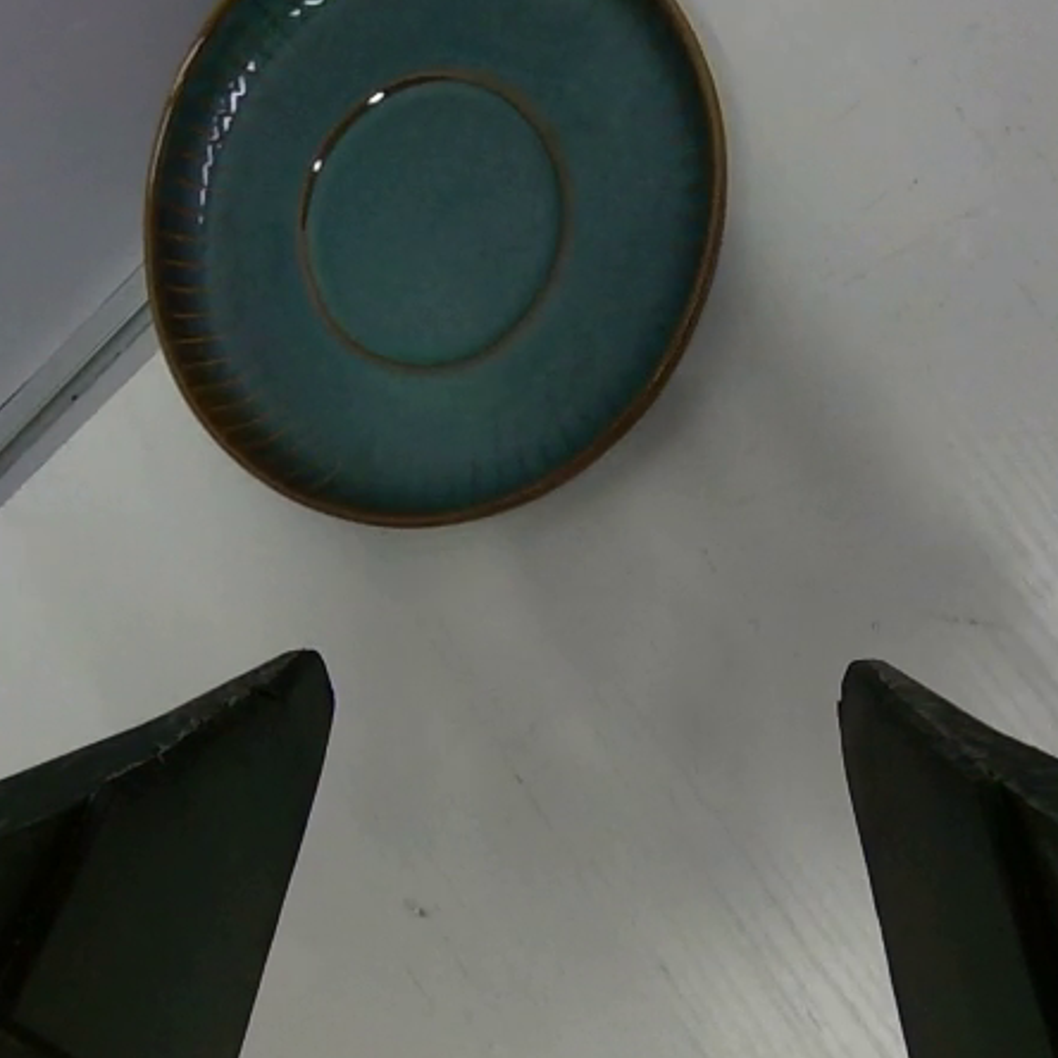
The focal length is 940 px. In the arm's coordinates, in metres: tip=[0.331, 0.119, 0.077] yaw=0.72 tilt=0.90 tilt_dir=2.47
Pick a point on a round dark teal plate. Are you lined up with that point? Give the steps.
Round dark teal plate: pixel (432, 225)
Where the gripper would land if lowered vertically: (655, 647)
Offset right in the image ≈ -0.051 m
Offset up in the image ≈ 0.097 m
Image right, in the arm's axes = (cos(yaw), sin(yaw)) = (cos(0.72), sin(0.72)) = (0.752, 0.659)
Image up, in the arm's axes = (-sin(yaw), cos(yaw)) = (-0.659, 0.752)
Move = offset right × image right + offset up × image up = -0.051 × (0.752, 0.659) + 0.097 × (-0.659, 0.752) = (-0.102, 0.039) m
Goal = tip + move = (0.331, 0.119) + (-0.102, 0.039) = (0.229, 0.158) m
Length of the move = √((-0.102)² + 0.039²) = 0.109 m
Lined up (within 0.02 m)? 0.109 ≥ 0.02, so no
